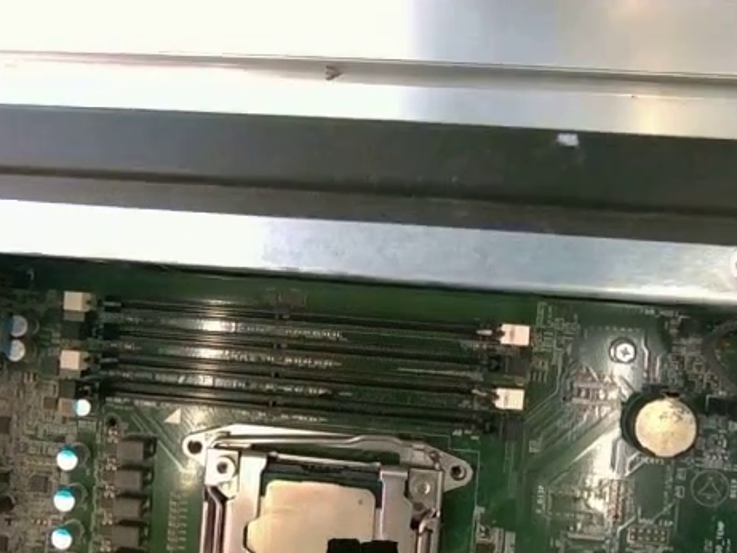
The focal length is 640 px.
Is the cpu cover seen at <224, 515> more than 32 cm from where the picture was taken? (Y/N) N
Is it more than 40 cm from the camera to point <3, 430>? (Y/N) N
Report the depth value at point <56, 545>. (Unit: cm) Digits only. 21.2
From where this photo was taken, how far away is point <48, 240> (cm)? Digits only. 7.7
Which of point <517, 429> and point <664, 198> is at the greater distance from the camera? point <517, 429>
